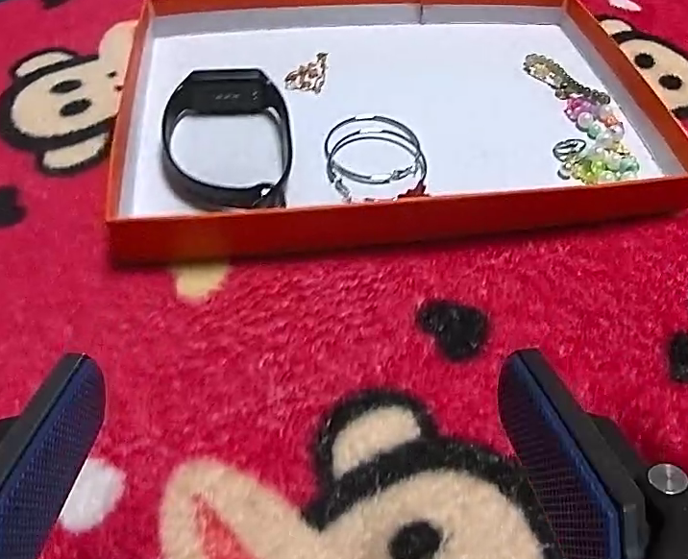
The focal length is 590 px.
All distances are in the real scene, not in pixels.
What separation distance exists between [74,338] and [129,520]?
0.082m

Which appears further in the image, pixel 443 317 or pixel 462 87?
pixel 462 87

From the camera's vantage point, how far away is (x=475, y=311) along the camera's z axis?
0.815 feet

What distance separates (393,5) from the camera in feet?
1.186

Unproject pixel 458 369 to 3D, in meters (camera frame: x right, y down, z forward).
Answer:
(0.045, 0.036, 0.229)

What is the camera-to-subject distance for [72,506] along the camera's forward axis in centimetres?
18.6

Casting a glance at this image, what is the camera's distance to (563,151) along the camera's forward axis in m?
0.303

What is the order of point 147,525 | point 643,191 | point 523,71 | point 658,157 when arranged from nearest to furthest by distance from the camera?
point 147,525 < point 643,191 < point 658,157 < point 523,71

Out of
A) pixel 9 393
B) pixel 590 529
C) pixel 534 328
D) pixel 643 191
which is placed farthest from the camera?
pixel 643 191

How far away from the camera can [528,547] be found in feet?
0.613

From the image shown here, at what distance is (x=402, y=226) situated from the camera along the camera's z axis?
25.4 cm

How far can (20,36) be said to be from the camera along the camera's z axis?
365mm

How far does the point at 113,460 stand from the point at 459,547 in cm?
12.6

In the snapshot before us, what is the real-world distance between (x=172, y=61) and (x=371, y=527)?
28.6 centimetres

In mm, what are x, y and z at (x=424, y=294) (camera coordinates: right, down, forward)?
(34, 7, 252)

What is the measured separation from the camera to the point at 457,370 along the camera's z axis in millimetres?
229

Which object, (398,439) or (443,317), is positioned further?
(443,317)

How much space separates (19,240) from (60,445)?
0.645 feet

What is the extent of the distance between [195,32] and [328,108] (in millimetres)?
114

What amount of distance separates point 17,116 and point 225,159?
5.65 inches

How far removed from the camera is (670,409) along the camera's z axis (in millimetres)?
218

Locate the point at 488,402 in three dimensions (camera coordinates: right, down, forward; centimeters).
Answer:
(5.6, 4.8, 22.0)

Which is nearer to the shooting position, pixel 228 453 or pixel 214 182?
pixel 228 453
